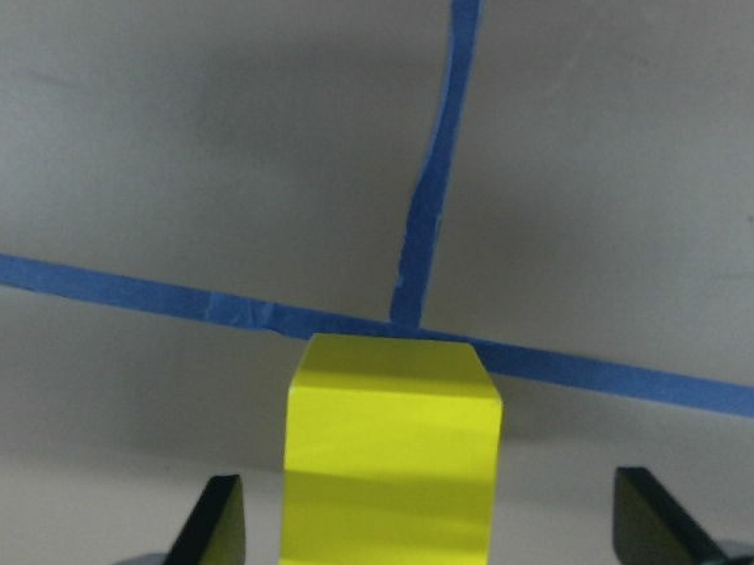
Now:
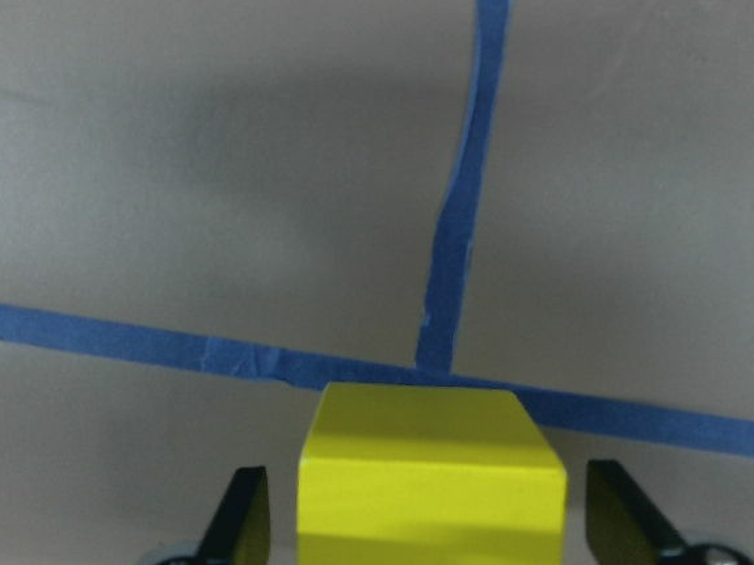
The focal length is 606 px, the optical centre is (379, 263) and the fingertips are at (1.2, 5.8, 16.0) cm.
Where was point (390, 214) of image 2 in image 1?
[371, 188]
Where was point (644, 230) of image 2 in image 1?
[589, 209]
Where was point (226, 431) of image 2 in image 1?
[225, 374]
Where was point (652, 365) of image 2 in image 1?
[590, 323]
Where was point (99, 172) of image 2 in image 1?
[118, 145]
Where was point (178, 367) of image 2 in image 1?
[185, 317]
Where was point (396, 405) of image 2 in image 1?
[371, 352]
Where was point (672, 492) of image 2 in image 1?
[602, 432]
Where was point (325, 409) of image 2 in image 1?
[311, 353]
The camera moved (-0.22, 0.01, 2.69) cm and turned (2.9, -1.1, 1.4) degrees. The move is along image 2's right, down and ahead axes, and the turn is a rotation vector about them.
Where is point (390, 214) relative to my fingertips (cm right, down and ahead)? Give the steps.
In image 1: (371, 188)
Lens distortion: small
Corrected for the turn = (371, 188) rotated by (-2.9, 1.1, -1.4) degrees = (381, 219)
Shift in x = 381 - 390 = -9 px, too small to triangulate
Depth by eye ≈ 16.1 cm
Right of the camera = (x - centre x) * depth / focal length = (390 - 379) * 16.1 / 606 = 0.3 cm
Down from the camera = (y - centre y) * depth / focal length = (214 - 263) * 16.1 / 606 = -1.3 cm
Offset = (right, down, depth) - fingertips = (0.3, -1.3, 16.1) - (1.2, 5.8, 16.0) = (-0.9, -7.1, 0.1) cm
Would closing now pinch that exact spot? no
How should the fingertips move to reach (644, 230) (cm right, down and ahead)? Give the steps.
In image 1: (589, 209)
Lens distortion: small
Corrected for the turn = (589, 209) rotated by (-2.9, 1.1, -1.4) degrees = (600, 234)
Shift in x = 600 - 644 = -44 px
Pixels from centre = 600 - 379 = 221 px
Depth = (focal length * move right - pixels from centre * move ahead) / shift = (606 * (-0.22) - 221 * 2.69) / (-44) = (-133.32 - 594.49) / (-44) = -727.81 / (-44) = 16.5 cm
Right of the camera = (x - centre x) * depth / focal length = (644 - 379) * 16.5 / 606 = 7.2 cm
Down from the camera = (y - centre y) * depth / focal length = (230 - 263) * 16.5 / 606 = -0.9 cm
Offset = (right, down, depth) - fingertips = (7.2, -0.9, 16.5) - (1.2, 5.8, 16.0) = (6.0, -6.7, 0.5) cm
Would closing now pinch that exact spot? no
